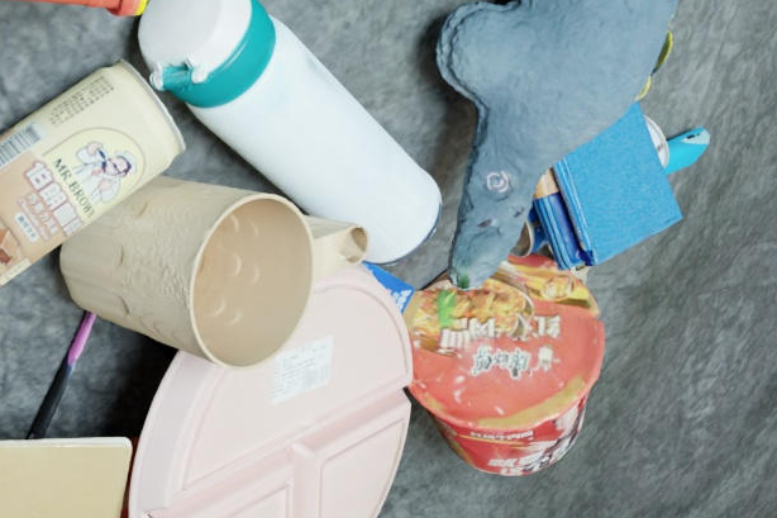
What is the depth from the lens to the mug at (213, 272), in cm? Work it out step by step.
Opposite edges: (63, 242), (293, 334)
True size across the view ≈ 12.6 cm
Apparent size = √((293 − 63)² + (334 − 242)²) = 248 px
Focal length ≈ 1160 px
Depth = focal length × true size ÷ apparent size = 1160 × 12.6 ÷ 248 = 58.9 cm
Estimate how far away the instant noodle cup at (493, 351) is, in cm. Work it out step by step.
Opposite edges: (511, 255), (509, 476)
True size across the view ≈ 15.2 cm
Apparent size = √((511 − 509)² + (476 − 255)²) = 221 px
Depth = focal length × true size ÷ apparent size = 1160 × 15.2 ÷ 221 = 79.8 cm
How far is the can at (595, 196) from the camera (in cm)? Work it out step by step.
Opposite edges: (532, 248), (667, 174)
True size across the view ≈ 10.7 cm
Apparent size = √((667 − 532)² + (248 − 174)²) = 154 px
Depth = focal length × true size ÷ apparent size = 1160 × 10.7 ÷ 154 = 80.6 cm
